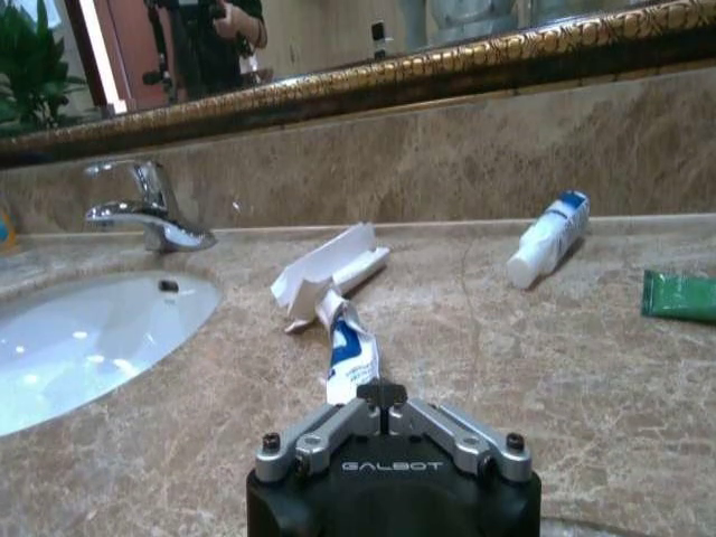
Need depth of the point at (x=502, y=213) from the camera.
49.4cm
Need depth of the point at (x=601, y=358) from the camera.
26.1cm
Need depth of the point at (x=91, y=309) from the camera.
64.8cm
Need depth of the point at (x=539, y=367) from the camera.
26.5cm
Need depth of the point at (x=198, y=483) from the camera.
22.8cm
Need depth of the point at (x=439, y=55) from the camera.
46.8cm
